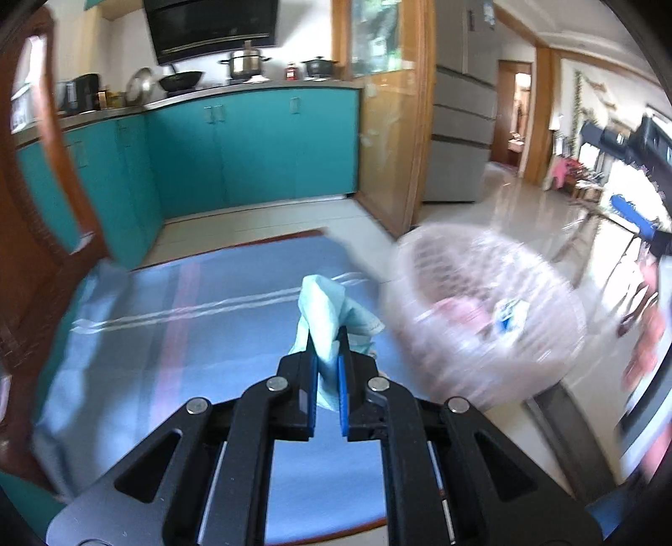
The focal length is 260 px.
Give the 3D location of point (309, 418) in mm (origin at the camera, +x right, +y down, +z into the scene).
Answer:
(-5, 42, 65)

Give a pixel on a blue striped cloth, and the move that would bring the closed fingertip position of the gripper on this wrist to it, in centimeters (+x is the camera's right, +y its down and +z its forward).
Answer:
[210,319], offset (-13.7, 2.4, 15.4)

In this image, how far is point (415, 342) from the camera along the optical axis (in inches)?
10.27

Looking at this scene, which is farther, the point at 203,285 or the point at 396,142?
the point at 396,142

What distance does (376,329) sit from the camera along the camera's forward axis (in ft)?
0.41

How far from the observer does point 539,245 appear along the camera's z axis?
1313 mm

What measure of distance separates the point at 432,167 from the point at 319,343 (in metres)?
1.73

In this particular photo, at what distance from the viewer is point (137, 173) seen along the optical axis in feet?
3.26

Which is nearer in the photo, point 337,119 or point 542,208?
point 337,119

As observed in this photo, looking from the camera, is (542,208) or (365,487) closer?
(365,487)

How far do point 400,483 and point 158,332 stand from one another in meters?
0.32

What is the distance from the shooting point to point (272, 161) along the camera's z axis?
1.41 metres

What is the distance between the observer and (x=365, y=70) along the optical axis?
1.22 metres

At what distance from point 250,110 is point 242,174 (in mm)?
392

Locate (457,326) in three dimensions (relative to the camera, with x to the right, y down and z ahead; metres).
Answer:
(0.116, 0.049, 0.202)

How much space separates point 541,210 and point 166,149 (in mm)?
3194

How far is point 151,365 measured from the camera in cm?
22.6

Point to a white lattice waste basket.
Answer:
[483,319]

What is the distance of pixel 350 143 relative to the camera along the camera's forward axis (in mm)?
1468
